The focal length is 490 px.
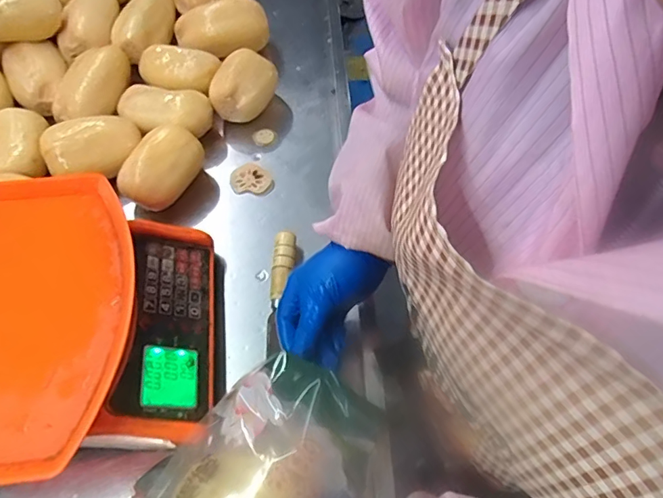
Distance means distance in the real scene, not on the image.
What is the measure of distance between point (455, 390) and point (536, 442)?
0.060 m

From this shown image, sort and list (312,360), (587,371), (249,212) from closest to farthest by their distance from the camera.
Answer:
1. (587,371)
2. (312,360)
3. (249,212)

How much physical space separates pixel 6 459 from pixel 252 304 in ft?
0.906

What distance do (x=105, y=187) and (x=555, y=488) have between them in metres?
0.467

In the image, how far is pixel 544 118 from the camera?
19.9 centimetres

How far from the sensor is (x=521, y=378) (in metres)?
0.222

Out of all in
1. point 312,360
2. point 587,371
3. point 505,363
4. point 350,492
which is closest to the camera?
point 587,371

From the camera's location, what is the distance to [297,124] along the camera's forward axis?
0.713 metres

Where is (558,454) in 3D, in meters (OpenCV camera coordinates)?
(0.101, 0.091, 0.218)

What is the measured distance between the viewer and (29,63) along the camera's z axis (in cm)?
68.2

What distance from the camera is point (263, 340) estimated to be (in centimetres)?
56.0

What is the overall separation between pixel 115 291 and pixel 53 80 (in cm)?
39.5

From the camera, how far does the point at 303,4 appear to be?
0.830m

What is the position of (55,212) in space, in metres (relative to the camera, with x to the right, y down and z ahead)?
(-0.282, -0.037, 0.502)

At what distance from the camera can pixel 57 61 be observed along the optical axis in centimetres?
70.2

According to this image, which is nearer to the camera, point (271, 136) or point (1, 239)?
point (1, 239)

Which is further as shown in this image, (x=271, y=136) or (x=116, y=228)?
(x=271, y=136)

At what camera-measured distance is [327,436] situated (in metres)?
0.417

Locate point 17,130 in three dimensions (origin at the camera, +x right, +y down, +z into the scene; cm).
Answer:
(-39.0, -14.7, 61.1)

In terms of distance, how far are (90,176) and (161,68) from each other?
0.245 metres

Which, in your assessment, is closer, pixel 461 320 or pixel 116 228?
pixel 461 320

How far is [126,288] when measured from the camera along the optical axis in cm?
45.3

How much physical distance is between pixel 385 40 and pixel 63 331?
38.9 cm
